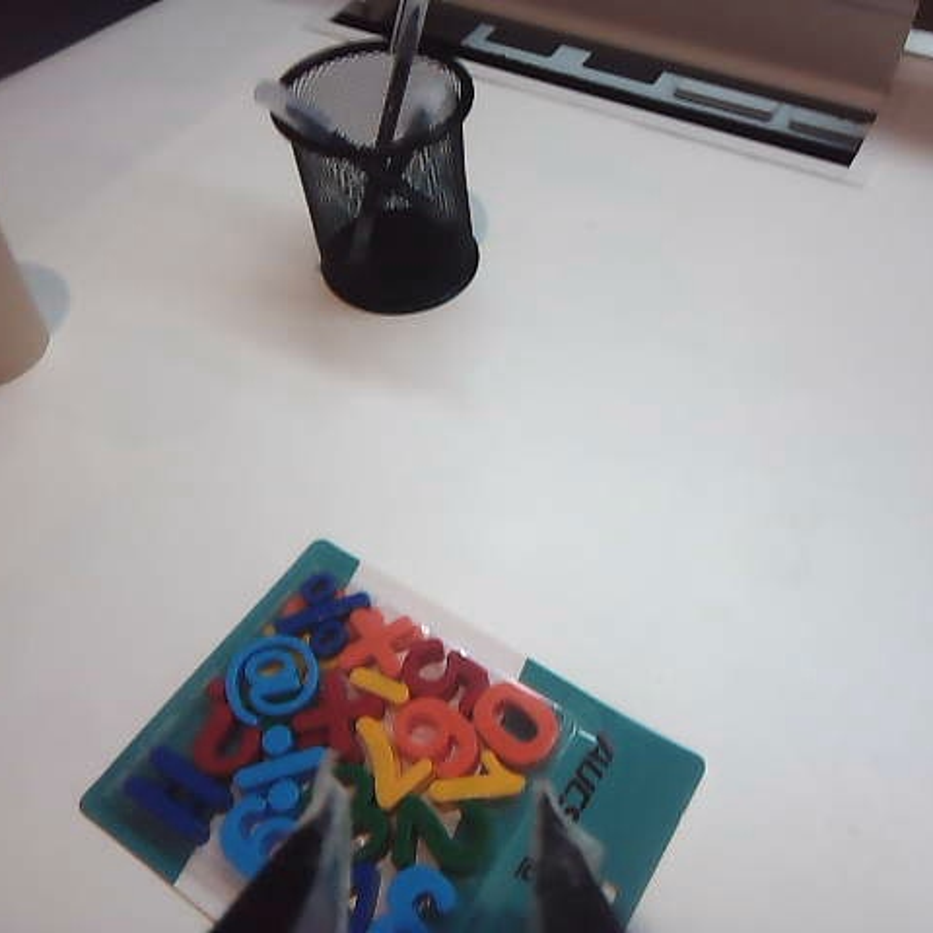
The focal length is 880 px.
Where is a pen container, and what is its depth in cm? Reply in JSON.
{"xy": [385, 203], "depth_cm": 40.1}
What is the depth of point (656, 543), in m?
0.364
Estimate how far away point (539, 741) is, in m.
0.303
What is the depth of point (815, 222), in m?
0.485
